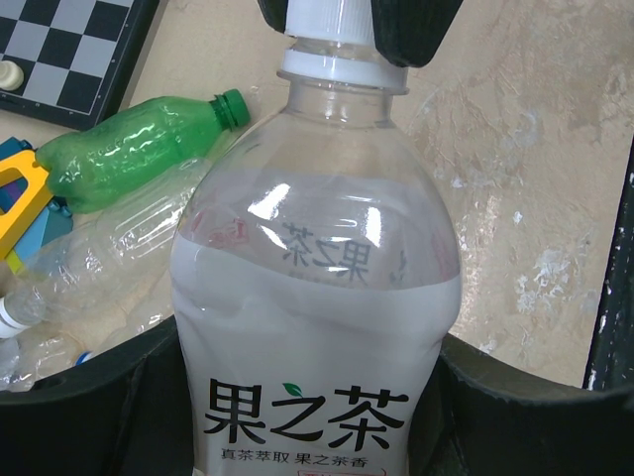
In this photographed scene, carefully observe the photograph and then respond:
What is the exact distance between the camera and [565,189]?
301 millimetres

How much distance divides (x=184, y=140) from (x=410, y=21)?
0.261 metres

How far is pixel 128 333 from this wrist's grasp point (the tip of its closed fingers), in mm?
188

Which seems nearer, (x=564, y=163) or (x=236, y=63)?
(x=564, y=163)

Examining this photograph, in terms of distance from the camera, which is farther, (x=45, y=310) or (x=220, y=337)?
(x=45, y=310)

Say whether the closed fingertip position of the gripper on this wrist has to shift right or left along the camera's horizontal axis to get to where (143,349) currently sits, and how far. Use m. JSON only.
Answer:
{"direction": "left", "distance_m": 0.035}

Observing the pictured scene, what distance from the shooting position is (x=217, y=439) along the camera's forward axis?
0.097 metres

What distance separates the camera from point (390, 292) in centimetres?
7.8

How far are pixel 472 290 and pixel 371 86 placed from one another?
0.811 ft

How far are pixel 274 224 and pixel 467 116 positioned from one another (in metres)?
0.287

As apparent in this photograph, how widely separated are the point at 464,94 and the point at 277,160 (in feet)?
0.939

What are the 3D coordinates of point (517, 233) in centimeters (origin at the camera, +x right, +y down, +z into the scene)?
(15.2, -0.6, 30.0)

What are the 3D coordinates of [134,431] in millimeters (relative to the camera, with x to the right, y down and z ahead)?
(-39, 39, 78)

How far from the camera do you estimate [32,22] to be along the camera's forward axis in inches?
13.99

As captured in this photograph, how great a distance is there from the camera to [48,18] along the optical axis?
0.354 m

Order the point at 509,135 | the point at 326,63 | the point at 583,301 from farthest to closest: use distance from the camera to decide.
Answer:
the point at 509,135
the point at 583,301
the point at 326,63

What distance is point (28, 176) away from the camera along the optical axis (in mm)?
303

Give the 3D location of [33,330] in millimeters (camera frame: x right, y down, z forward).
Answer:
(-238, 73, 313)

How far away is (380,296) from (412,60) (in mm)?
48

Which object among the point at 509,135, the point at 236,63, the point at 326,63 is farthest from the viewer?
the point at 236,63

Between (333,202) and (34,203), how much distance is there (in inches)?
12.57

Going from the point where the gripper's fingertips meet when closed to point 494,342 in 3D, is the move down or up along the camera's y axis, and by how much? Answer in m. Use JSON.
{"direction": "down", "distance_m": 0.052}

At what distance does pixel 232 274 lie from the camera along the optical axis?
82mm

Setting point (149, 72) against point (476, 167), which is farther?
point (149, 72)

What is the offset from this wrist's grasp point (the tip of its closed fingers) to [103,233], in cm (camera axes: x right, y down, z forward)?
(-15.3, -3.0, 13.2)

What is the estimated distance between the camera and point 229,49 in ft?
1.156

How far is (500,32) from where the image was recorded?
32.6 centimetres
